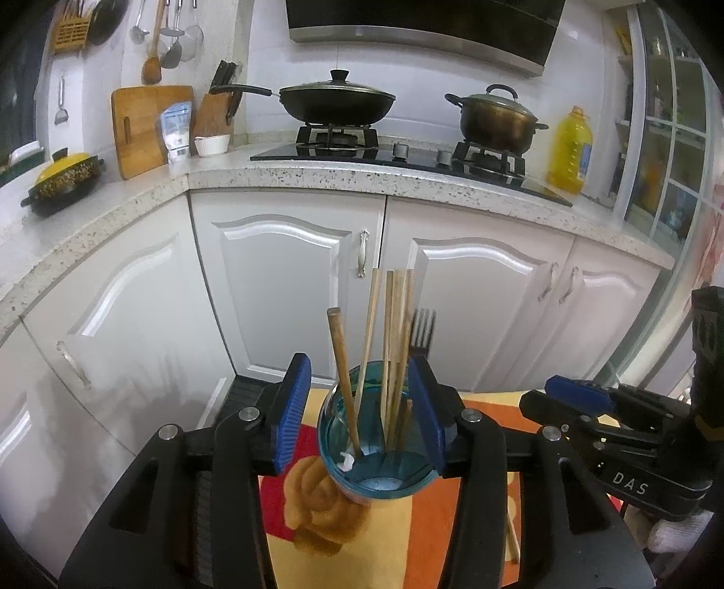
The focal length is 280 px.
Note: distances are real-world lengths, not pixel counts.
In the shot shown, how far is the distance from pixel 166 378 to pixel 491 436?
685mm

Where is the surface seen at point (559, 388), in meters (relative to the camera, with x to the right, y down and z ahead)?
(0.149, 0.068, 0.158)

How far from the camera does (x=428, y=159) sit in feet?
1.994

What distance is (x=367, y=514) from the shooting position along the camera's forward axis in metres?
0.248

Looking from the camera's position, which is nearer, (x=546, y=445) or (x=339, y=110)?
(x=546, y=445)

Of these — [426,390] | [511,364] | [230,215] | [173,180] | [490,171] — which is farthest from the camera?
[511,364]

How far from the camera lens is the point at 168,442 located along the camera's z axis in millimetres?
62

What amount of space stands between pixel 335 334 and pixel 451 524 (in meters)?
0.285

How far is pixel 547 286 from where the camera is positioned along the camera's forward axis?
563 millimetres

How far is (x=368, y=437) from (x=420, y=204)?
0.415 m

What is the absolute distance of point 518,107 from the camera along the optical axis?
1.699 ft

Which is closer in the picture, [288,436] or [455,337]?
[288,436]

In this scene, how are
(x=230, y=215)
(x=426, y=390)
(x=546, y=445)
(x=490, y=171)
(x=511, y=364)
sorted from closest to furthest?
(x=546, y=445) < (x=426, y=390) < (x=230, y=215) < (x=490, y=171) < (x=511, y=364)

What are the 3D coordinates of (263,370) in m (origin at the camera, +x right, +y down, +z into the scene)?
(-0.315, 0.245, 0.866)

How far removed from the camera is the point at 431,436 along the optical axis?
82 mm

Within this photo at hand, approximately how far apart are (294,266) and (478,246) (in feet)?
1.334

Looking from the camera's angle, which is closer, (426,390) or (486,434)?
(486,434)

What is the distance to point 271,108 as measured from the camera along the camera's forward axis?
0.871m

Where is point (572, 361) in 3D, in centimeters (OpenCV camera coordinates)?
(71.2, 21.6, 70.7)

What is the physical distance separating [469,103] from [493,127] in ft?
0.315

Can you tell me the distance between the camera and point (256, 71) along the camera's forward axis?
30.41 inches

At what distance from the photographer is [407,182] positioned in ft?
1.505

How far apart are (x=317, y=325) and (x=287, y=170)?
39.9 centimetres
